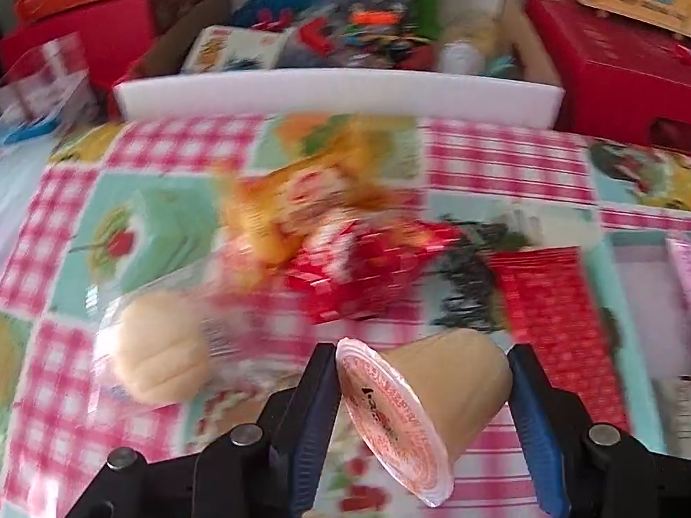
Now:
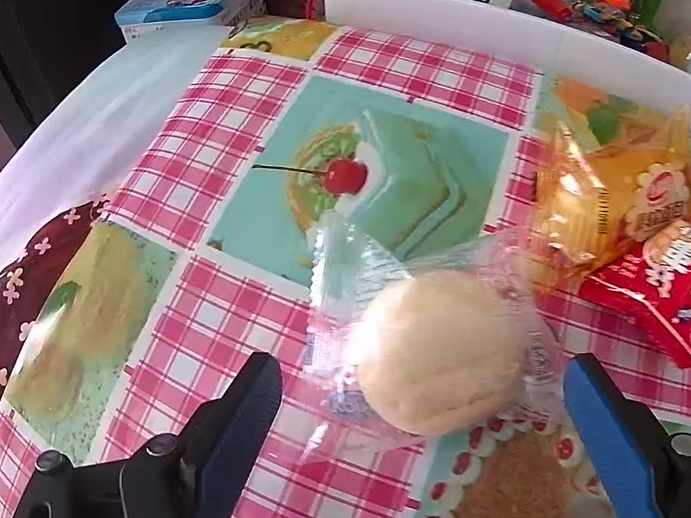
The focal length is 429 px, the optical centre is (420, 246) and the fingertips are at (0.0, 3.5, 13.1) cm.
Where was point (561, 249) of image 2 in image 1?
[253, 256]
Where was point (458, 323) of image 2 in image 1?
[153, 323]
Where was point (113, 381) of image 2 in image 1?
[8, 415]
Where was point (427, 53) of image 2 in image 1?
[180, 130]
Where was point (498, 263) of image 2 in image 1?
[217, 279]
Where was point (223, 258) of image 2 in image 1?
[58, 317]
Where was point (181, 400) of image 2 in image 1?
[46, 417]
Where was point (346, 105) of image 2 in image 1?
[124, 189]
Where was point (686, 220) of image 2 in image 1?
[348, 205]
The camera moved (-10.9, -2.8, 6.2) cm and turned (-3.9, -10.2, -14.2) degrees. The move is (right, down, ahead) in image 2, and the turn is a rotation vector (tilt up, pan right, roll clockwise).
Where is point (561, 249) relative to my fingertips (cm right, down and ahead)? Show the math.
In image 1: (253, 256)
Lens distortion: too large to triangulate
Depth by eye ≈ 17.2 cm
Right of the camera ≈ 5.9 cm
Down from the camera ≈ 0.1 cm
From the fingertips = (right, down, depth) - fingertips = (5.9, 0.1, 17.2) - (0.0, 3.5, 13.1) = (5.9, -3.4, 4.1) cm
Would the fingertips close on that exact spot? no
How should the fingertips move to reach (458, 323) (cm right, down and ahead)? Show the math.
In image 1: (153, 323)
Lens distortion: too large to triangulate
Depth by eye ≈ 13.0 cm
Right of the camera = (x - centre x) × depth / focal length = (458 - 420) × 13.0 / 429 = 1.2 cm
Down from the camera = (y - centre y) × depth / focal length = (323 - 246) × 13.0 / 429 = 2.3 cm
From the fingertips = (right, down, depth) - fingertips = (1.2, 2.3, 13.0) - (0.0, 3.5, 13.1) = (1.2, -1.2, -0.1) cm
Would the fingertips close on that exact spot? maybe
